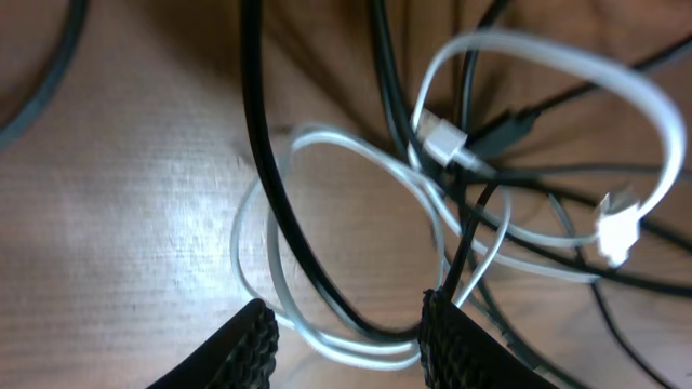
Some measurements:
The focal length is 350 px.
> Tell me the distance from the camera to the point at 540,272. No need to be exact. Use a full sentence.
The estimated depth of the point at 540,272 from the camera is 24 centimeters.
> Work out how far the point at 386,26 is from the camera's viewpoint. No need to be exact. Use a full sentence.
The distance between the camera and the point at 386,26 comes out to 14 centimeters.
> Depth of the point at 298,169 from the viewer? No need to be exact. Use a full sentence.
The distance from the camera to the point at 298,169 is 16 centimeters.
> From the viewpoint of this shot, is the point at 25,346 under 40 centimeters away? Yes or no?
Yes.
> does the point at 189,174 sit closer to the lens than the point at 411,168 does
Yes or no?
Yes.
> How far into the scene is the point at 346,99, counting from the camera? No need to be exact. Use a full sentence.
Along the camera's viewing axis, the point at 346,99 is 15 centimeters out.
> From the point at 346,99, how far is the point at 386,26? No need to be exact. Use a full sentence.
In the real scene, the point at 346,99 and the point at 386,26 are separated by 3 centimeters, point to point.
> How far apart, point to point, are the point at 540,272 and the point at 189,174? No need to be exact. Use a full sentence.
The straight-line distance between the point at 540,272 and the point at 189,174 is 23 centimeters.
